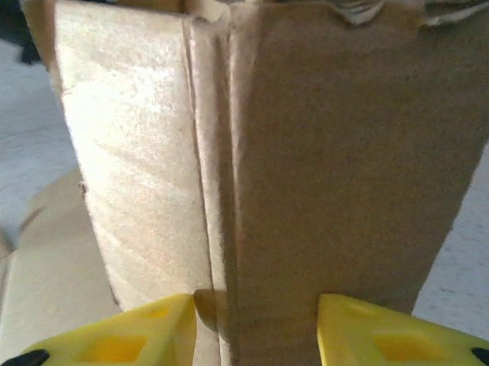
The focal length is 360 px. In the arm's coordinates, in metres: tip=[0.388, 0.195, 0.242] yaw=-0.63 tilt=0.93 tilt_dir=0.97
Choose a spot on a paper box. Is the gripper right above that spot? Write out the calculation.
Paper box: at (279, 121)
Spot straight below the gripper: (256, 311)
Offset right in the picture: about 0.007 m
Offset up in the picture: about 0.023 m
Picture right, in the arm's axes = (cos(yaw), sin(yaw)) = (cos(-0.63), sin(-0.63)) = (0.808, -0.589)
Picture up, in the arm's axes = (-sin(yaw), cos(yaw)) = (0.589, 0.808)
Move = offset right * picture right + offset up * picture up = 0.007 * (0.808, -0.589) + 0.023 * (0.589, 0.808) = (0.019, 0.014) m
Goal = tip + move = (0.388, 0.195) + (0.019, 0.014) = (0.407, 0.209) m
Length of the move = sqrt(0.019^2 + 0.014^2) = 0.024 m
Lined up (within 0.02 m)? 0.024 >= 0.02, so no
